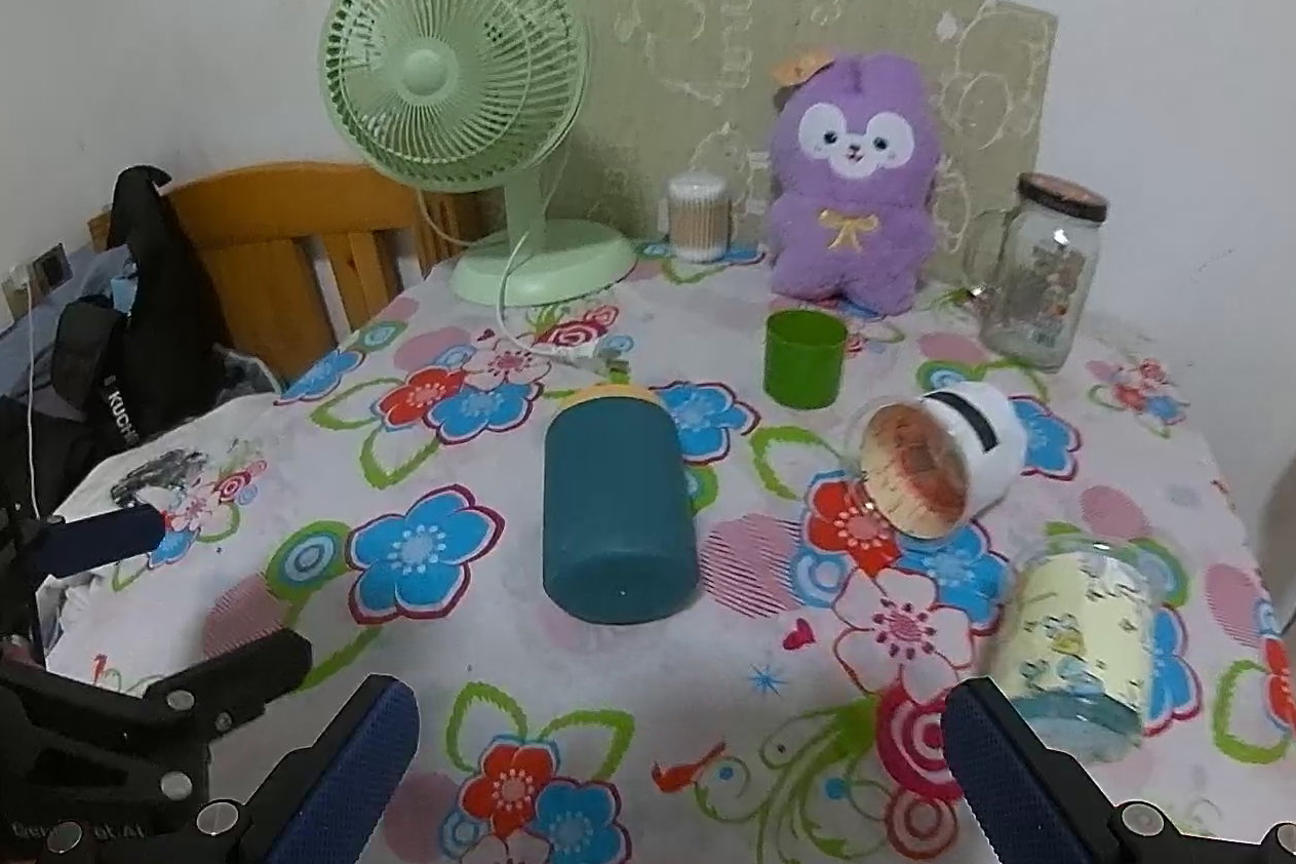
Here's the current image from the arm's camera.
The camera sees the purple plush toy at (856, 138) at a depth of 42.2 centimeters.
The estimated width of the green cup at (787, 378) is 4.8 centimeters.
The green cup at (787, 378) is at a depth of 37.9 centimeters.
